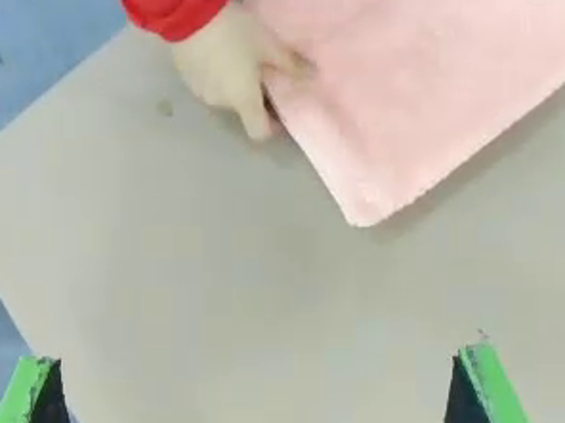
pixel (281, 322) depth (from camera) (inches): 25.2
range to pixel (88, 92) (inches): 27.4
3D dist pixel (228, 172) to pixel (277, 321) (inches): 5.9
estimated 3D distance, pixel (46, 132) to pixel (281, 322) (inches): 12.4
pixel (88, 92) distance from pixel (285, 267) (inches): 10.8
